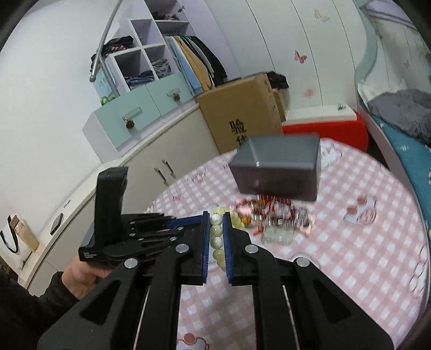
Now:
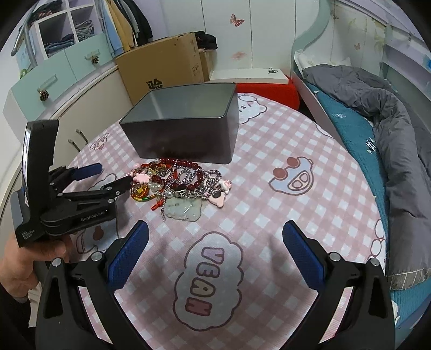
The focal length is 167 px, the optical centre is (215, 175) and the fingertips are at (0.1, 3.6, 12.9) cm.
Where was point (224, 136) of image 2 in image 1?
[313, 182]
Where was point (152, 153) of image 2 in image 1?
[253, 190]
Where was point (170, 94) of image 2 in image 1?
[265, 143]
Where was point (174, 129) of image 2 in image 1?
[273, 175]
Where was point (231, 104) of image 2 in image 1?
[317, 156]
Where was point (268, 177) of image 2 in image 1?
[343, 213]
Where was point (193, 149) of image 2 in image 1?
[287, 190]
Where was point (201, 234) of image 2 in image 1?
[292, 254]
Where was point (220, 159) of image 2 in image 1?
[308, 199]
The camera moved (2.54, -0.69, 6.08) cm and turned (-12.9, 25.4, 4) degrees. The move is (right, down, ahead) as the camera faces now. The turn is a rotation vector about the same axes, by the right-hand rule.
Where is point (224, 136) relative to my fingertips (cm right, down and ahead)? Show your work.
Same point in image 1: (313, 182)
Lens distortion: too large to triangulate
Depth by eye ≈ 17.1 cm
Right of the camera = (x - centre x) · depth / focal length = (224 - 215) · 17.1 / 167 = 0.9 cm
Down from the camera = (y - centre y) · depth / focal length = (136 - 175) · 17.1 / 167 = -4.0 cm
From the fingertips = (right, down, depth) - fingertips = (0.9, -4.0, 17.1) - (0.1, 3.6, 12.9) = (0.8, -7.6, 4.2) cm
Between the fingers? no
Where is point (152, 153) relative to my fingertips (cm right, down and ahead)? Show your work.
Same point in image 1: (253, 190)
Lens distortion: too large to triangulate
Depth by eye ≈ 21.8 cm
Right of the camera ≈ -8.6 cm
Down from the camera ≈ -3.1 cm
From the fingertips = (right, down, depth) - fingertips = (-8.6, -3.1, 21.8) - (0.1, 3.6, 12.9) = (-8.7, -6.7, 8.9) cm
Between the fingers? no
